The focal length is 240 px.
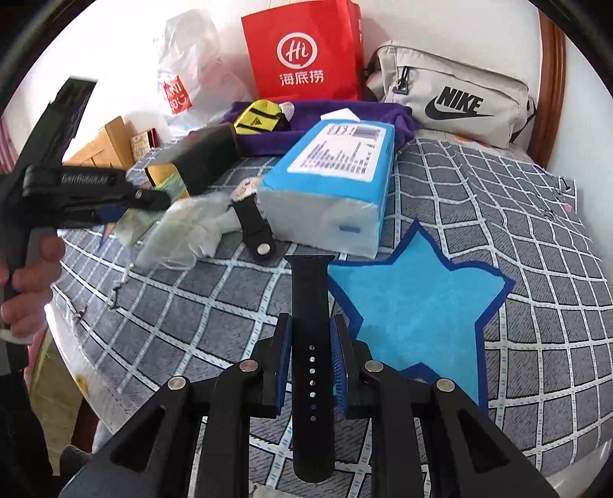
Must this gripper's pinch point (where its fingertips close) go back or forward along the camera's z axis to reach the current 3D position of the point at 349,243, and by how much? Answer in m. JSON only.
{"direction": "forward", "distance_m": 0.045}

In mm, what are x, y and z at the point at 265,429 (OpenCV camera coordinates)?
(-26, 94, 106)

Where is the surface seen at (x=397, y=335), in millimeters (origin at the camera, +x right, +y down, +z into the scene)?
(52, 46, 133)

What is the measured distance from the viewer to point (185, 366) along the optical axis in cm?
13.4

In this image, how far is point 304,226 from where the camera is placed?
176mm

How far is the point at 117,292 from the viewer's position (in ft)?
0.60

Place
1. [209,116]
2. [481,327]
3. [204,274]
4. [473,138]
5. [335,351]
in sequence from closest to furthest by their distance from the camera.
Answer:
[335,351]
[481,327]
[204,274]
[473,138]
[209,116]

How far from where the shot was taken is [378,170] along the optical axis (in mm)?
158

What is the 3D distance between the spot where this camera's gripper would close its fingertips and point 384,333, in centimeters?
4.5

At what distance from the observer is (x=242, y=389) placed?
6.2cm

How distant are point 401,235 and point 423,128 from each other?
32.4 cm

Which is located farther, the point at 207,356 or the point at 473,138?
the point at 473,138

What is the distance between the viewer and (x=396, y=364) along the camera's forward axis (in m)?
0.12

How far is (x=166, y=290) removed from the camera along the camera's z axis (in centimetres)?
17.8

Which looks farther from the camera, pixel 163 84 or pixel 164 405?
pixel 163 84

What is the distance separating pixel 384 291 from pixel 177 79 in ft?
1.85

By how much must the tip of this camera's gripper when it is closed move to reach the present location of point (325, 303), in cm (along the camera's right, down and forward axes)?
(0.6, -1.4, -0.9)

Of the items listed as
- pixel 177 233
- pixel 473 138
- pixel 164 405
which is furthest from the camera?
pixel 473 138

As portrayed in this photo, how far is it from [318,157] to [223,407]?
177 mm

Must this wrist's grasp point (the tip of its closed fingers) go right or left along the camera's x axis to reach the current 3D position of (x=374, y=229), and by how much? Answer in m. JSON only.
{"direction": "right", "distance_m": 0.041}

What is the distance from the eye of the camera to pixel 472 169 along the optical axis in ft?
0.86

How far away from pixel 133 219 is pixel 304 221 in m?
0.15

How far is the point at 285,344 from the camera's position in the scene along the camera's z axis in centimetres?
8.8

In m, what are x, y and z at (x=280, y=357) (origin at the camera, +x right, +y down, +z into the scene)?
(-0.011, 0.035, 0.079)

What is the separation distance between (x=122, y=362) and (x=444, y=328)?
0.24 m

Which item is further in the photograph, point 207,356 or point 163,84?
point 163,84

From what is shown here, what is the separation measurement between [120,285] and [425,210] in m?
0.32
